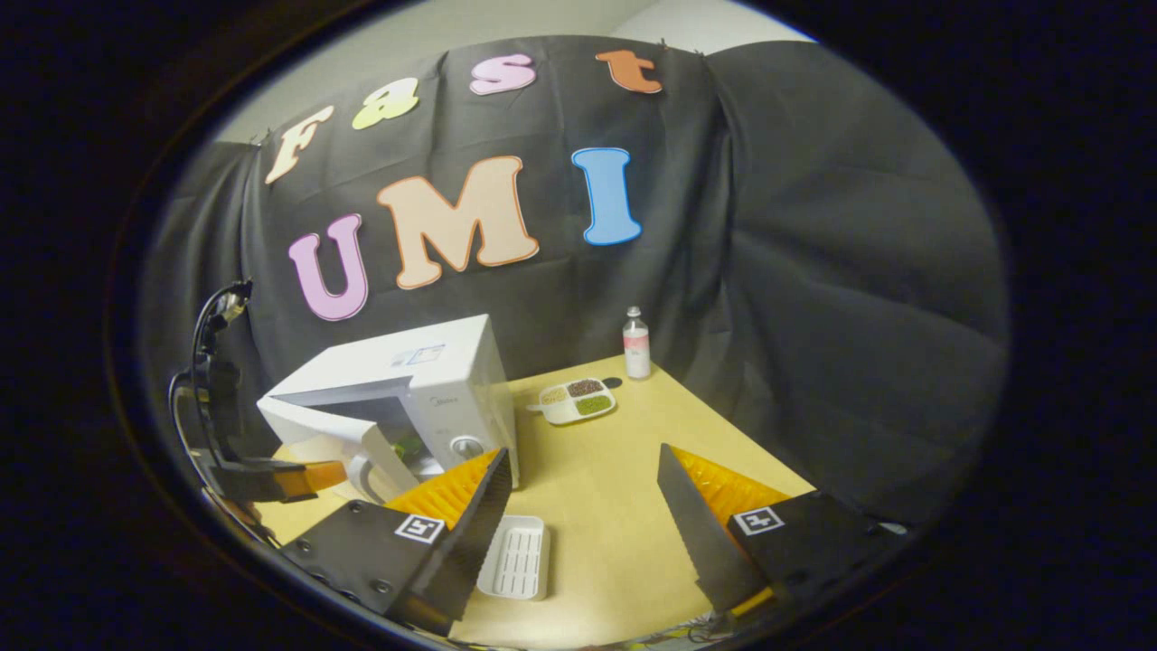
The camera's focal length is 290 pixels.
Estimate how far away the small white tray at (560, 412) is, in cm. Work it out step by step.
Physical span ≈ 17.4 cm
Edge pixels: (532, 411), (610, 391)
Apparent span = √((610 - 532)² + (411 - 391)²) = 81 px
Distance from the camera = focal length × physical span / apparent span = 290 × 17.4 / 81 = 62.3 cm
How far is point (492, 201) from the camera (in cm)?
58.8
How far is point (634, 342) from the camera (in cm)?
61.6
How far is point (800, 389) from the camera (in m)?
0.600
